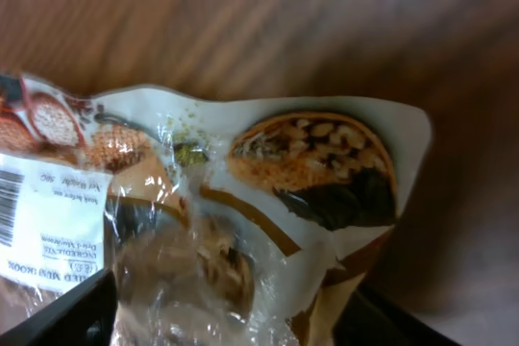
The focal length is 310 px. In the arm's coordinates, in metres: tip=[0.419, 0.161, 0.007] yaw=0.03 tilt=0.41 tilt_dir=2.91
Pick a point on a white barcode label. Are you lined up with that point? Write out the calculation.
White barcode label: pixel (36, 216)
Spot straight below the gripper: (221, 285)
Error right in the picture ≈ -0.077 m
Error up in the picture ≈ 0.008 m
Picture right, in the arm's axes = (cos(yaw), sin(yaw)) = (cos(0.03), sin(0.03)) = (1.000, 0.030)
Picture up, in the arm's axes = (-sin(yaw), cos(yaw)) = (-0.030, 1.000)
Move = error right * picture right + error up * picture up = -0.077 * (1.000, 0.030) + 0.008 * (-0.030, 1.000) = (-0.077, 0.006) m
Goal = tip + move = (0.419, 0.161) + (-0.077, 0.006) = (0.342, 0.167) m
Length of the move = sqrt((-0.077)^2 + 0.006^2) = 0.077 m
Lined up (within 0.02 m)? 0.077 >= 0.02, so no
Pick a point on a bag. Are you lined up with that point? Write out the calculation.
Bag: pixel (234, 192)
Spot straight below the gripper: (221, 285)
Error right in the picture ≈ 0.002 m
Error up in the picture ≈ 0.030 m
Picture right, in the arm's axes = (cos(yaw), sin(yaw)) = (cos(0.03), sin(0.03)) = (1.000, 0.030)
Picture up, in the arm's axes = (-sin(yaw), cos(yaw)) = (-0.030, 1.000)
Move = error right * picture right + error up * picture up = 0.002 * (1.000, 0.030) + 0.030 * (-0.030, 1.000) = (0.001, 0.030) m
Goal = tip + move = (0.419, 0.161) + (0.001, 0.030) = (0.420, 0.191) m
Length of the move = sqrt(0.001^2 + 0.030^2) = 0.030 m
Lined up (within 0.02 m)? 0.030 >= 0.02, so no
